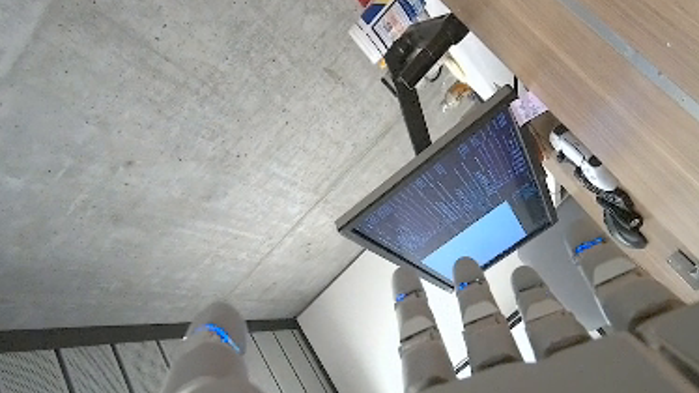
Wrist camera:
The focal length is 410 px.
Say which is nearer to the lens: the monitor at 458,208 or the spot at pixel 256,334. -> monitor at 458,208
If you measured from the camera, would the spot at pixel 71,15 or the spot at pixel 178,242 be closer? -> spot at pixel 71,15
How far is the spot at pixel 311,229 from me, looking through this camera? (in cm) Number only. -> 210
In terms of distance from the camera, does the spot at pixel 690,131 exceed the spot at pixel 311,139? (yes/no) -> no
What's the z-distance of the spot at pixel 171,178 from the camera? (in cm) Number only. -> 142
